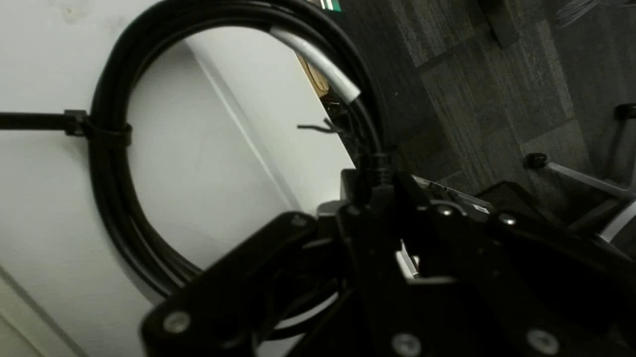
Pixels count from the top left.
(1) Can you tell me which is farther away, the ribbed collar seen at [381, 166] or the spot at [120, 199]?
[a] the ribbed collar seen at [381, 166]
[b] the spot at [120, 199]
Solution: b
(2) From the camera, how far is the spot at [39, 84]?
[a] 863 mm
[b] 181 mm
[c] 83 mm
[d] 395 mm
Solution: b
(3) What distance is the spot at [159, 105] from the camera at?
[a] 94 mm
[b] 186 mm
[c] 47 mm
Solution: b
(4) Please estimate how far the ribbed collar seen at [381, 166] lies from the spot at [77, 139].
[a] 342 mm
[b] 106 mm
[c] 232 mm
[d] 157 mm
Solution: d
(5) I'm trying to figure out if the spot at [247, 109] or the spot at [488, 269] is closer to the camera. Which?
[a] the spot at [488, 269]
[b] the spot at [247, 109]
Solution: a
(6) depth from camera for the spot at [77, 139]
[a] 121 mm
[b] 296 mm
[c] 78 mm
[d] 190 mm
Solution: d
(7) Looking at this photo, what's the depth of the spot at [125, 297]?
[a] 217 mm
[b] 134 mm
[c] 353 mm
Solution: a
